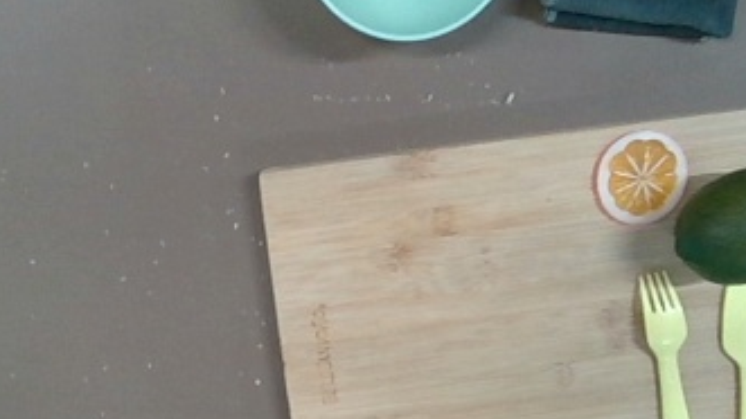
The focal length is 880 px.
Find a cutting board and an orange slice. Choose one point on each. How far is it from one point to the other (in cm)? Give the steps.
Cutting board: pixel (465, 354), depth ~ 55.9 cm
Orange slice: pixel (641, 174), depth ~ 53.2 cm
Offset across the image ~ 15.3 cm
Depth offset = 55.9 - 53.2 = 2.7 cm
Straight-line distance = sqrt(offset across the image**2 + depth offset**2) = sqrt(15.3**2 + 2.7**2) = 15.5 cm
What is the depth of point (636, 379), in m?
0.566
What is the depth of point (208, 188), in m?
0.546
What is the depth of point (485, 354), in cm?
55.9
